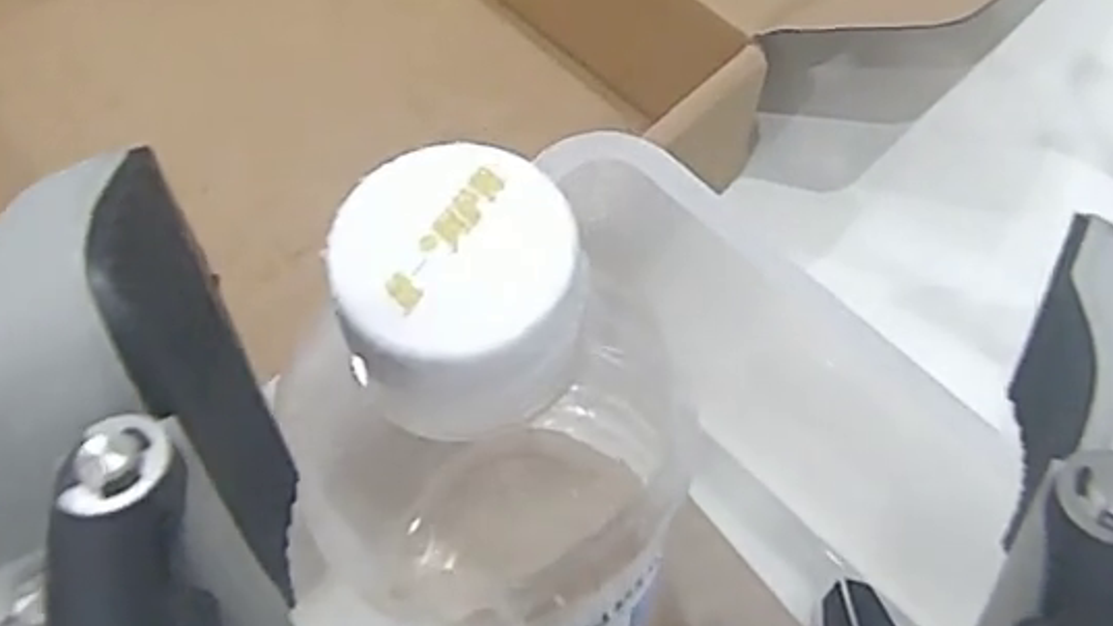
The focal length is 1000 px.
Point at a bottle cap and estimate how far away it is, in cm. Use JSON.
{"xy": [454, 278], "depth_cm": 11.2}
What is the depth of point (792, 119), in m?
0.354
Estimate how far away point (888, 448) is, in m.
0.220
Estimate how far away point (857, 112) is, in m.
0.357
